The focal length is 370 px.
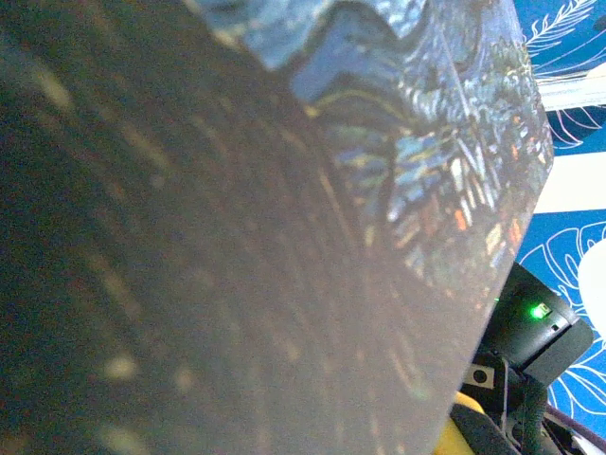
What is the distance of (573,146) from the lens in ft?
2.324

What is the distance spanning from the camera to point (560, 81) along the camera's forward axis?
27.78 inches

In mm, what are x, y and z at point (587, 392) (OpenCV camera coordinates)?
(449, 262, 583)

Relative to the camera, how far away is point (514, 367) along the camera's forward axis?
0.231m

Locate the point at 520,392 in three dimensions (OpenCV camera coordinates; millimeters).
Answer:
(135, 103, 230)

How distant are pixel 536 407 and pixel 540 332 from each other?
0.047 metres

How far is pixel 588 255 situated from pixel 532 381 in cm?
55.9

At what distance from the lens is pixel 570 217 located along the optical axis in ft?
2.221

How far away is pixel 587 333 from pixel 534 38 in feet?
1.891

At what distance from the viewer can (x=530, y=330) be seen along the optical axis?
22.5 centimetres

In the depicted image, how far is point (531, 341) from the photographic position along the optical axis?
0.739 feet

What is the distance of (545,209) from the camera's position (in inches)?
27.17

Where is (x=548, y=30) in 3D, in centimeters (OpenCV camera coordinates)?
(39.7, -31.8, 59.7)

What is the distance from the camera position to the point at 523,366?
0.756 ft

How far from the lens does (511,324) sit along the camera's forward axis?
9.00 inches

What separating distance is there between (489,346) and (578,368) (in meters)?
0.509
